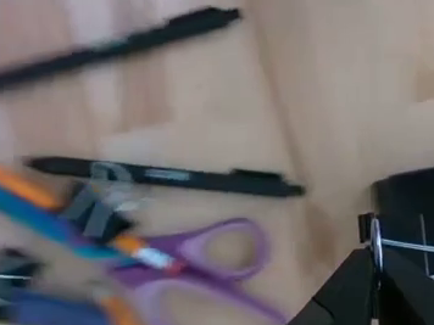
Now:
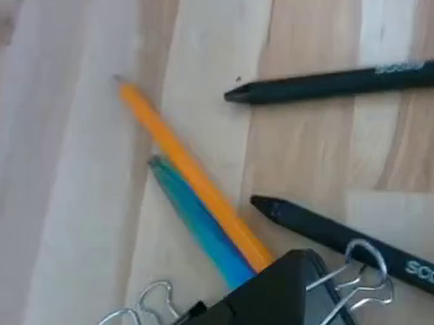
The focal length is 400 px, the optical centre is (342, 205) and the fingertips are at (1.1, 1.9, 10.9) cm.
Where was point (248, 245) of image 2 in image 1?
[38, 197]
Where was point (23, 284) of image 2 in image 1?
out of view
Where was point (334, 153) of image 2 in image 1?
[79, 114]
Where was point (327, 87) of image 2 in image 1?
[56, 67]
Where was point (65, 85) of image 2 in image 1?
out of view
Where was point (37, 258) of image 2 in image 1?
out of view
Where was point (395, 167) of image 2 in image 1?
[128, 113]
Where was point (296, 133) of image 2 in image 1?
[45, 105]
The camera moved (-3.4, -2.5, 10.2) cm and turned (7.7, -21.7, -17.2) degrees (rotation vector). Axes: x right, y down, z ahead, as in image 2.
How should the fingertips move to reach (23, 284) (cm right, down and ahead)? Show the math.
Same point in image 1: out of view, so can't triangulate
Estimated depth ≈ 17.0 cm
Right of the camera ≈ -13.8 cm
Down from the camera ≈ 3.4 cm
From the fingertips = (right, down, depth) - fingertips = (-13.8, 3.4, 17.0) - (1.1, 1.9, 10.9) = (-14.9, 1.5, 6.1) cm
Between the fingers? no
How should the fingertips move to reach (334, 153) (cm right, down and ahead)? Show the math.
Same point in image 1: (79, 114)
Lens distortion: small
With the camera's turn undone = (79, 114) rotated by (-7.7, 21.7, 17.2) degrees = (286, 136)
Disparity in x = 286 - 334 = -48 px
Pixels from centre = 286 - 342 = -56 px
Depth = (focal length * move right - pixels from centre * move ahead) / disparity = (400 * (-3.4) - (-56) * 10.2) / (-48) = (-1360 - (-571.2)) / (-48) = -788.8 / (-48) = 16.4 cm
Right of the camera = (x - centre x) * depth / focal length = (334 - 342) * 16.4 / 400 = -0.3 cm
Down from the camera = (y - centre y) * depth / focal length = (153 - 205) * 16.4 / 400 = -2.1 cm
From the fingertips = (right, down, depth) - fingertips = (-0.3, -2.1, 16.4) - (1.1, 1.9, 10.9) = (-1.4, -4.0, 5.5) cm
Between the fingers? no
